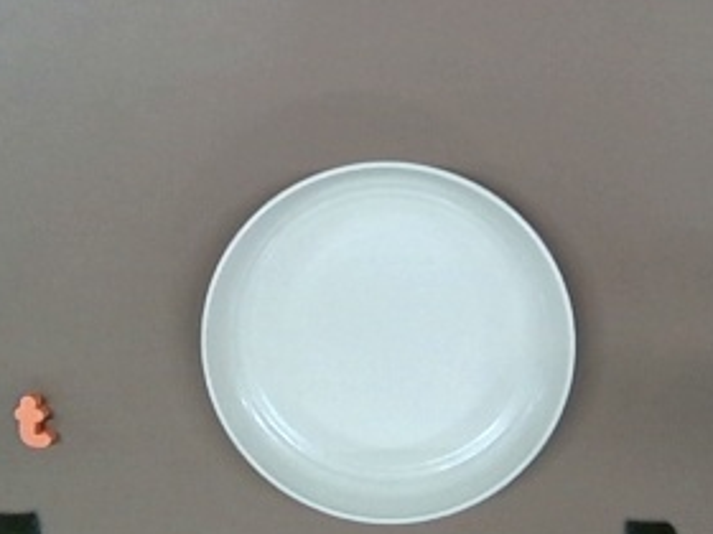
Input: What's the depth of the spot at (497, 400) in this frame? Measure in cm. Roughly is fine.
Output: The camera is 55 cm from the spot at (497, 400).
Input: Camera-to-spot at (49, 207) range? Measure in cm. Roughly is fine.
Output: It's 55 cm away.
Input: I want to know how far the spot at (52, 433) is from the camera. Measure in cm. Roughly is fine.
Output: Roughly 58 cm from the viewpoint.
